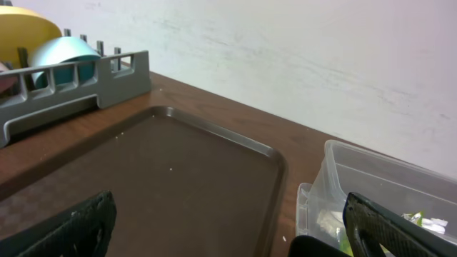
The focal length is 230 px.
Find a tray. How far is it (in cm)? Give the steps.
Position in the image: (193, 178)
Endpoints: (36, 181), (283, 181)
Size in pixels = 283 - 36 = 247 px
Real size: about 34.4 cm
Distance = focal length * real size / size in pixels = 230 * 34.4 / 247 = 32.0 cm
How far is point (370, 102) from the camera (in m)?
0.529
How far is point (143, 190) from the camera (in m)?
0.306
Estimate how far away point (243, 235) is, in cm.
28.1
